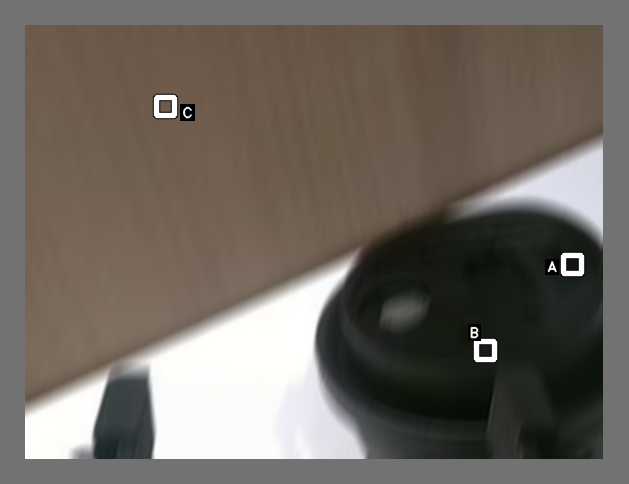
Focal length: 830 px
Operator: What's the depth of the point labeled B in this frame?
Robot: 8.1 inches
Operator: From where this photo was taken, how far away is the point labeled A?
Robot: 9.0 inches
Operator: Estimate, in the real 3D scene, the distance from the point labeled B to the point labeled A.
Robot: 1.6 inches
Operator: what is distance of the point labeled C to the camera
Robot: 14.6 inches
